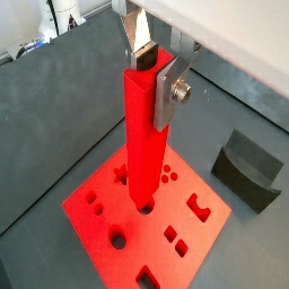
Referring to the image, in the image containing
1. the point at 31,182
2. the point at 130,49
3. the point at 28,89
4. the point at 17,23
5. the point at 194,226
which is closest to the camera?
the point at 130,49

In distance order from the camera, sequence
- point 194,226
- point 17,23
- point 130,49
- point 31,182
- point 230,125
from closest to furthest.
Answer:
1. point 130,49
2. point 194,226
3. point 31,182
4. point 230,125
5. point 17,23

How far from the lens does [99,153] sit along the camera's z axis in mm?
448

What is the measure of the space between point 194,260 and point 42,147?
1.111 feet

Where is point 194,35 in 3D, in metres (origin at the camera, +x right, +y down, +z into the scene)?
(0.024, -0.037, 0.078)

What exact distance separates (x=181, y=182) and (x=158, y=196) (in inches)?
2.04

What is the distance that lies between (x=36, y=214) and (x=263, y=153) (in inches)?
20.43

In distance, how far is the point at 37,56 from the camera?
1.105 feet

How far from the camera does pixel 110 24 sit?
40.1cm

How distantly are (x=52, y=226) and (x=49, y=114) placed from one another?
6.87 inches

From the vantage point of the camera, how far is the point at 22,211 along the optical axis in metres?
0.365

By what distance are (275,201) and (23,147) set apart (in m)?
0.543

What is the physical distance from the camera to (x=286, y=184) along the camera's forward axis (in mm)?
410

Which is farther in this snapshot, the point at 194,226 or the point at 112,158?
the point at 112,158

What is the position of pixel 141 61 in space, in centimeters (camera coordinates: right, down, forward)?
(0.0, -4.5, 12.5)

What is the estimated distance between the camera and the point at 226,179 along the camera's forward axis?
0.400m

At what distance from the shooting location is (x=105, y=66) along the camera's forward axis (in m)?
0.422

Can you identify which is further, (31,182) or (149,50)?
(31,182)

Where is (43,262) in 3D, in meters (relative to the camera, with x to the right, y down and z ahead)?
(-0.184, 0.165, 0.330)

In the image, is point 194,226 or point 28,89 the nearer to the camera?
point 194,226

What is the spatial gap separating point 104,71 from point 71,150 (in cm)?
16.1

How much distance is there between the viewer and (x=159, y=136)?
169mm

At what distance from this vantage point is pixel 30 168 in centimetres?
36.1
